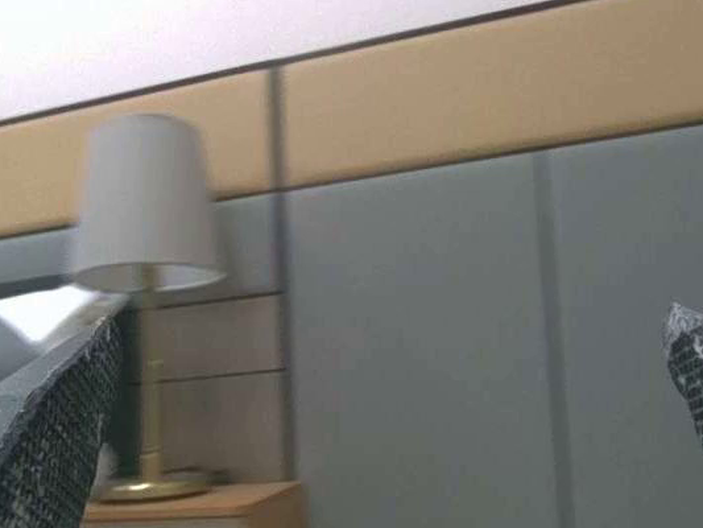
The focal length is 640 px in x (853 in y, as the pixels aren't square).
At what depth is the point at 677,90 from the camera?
48.42 inches

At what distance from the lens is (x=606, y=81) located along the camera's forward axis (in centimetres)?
126.0

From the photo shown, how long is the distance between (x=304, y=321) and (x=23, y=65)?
881 millimetres

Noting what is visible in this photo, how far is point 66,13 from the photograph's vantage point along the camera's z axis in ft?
5.155

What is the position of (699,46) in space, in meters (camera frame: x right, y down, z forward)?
(0.645, -0.301, 1.227)

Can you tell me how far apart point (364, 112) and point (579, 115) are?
424mm

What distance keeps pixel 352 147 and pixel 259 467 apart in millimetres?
541

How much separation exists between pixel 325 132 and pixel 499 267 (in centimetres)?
41.9

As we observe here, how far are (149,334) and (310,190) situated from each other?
1.311ft

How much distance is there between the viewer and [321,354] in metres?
1.333

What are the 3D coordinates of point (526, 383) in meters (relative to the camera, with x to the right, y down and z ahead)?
(0.338, 0.175, 1.247)

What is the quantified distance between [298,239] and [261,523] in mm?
470

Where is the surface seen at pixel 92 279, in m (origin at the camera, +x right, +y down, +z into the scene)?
(-0.533, 0.025, 1.306)

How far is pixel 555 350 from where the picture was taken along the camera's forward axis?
4.064 feet

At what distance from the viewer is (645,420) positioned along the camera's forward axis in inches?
47.08

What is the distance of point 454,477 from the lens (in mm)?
1262

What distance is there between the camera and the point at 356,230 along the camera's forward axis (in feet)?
4.408

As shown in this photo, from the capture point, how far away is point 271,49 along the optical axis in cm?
144.7
